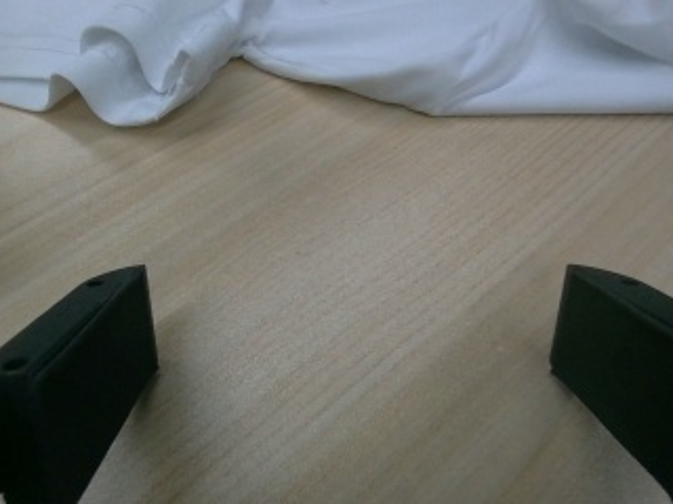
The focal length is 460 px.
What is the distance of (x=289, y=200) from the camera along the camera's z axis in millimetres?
126

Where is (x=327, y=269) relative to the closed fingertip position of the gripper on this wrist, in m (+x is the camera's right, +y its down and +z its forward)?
(-0.007, -0.003, 0.002)

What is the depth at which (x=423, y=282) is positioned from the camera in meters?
0.12

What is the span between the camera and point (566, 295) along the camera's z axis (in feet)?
0.29

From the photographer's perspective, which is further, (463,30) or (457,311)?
(463,30)

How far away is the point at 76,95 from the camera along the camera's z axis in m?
0.14

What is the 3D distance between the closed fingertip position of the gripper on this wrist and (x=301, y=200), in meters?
0.03

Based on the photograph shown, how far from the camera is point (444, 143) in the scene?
139 millimetres

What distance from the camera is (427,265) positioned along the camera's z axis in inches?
4.65

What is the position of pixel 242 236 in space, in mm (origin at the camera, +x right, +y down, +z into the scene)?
(-25, -4, 120)

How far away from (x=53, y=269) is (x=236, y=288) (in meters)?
0.05

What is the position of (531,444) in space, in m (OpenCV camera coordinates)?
(0.041, 0.041, 0.098)

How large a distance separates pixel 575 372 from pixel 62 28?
182 mm

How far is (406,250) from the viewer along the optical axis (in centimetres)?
12.0

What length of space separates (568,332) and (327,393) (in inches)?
1.98

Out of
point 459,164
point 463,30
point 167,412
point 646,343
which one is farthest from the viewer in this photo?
point 463,30

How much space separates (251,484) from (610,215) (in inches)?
4.54

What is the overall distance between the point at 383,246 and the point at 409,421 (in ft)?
0.14

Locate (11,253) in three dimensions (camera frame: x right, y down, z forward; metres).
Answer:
(-0.084, 0.000, 0.114)

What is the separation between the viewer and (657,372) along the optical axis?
69mm

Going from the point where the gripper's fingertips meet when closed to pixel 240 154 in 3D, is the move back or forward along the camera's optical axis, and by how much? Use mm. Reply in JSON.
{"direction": "forward", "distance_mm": 20}

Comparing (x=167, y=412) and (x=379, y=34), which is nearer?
(x=167, y=412)

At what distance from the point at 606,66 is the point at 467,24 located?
0.155 feet

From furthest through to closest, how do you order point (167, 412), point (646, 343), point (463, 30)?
point (463, 30)
point (167, 412)
point (646, 343)

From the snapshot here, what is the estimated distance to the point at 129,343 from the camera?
0.08 meters

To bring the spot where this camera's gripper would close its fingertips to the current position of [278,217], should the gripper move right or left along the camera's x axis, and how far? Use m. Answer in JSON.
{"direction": "left", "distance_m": 0.020}

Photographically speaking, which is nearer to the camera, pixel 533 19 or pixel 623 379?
pixel 623 379
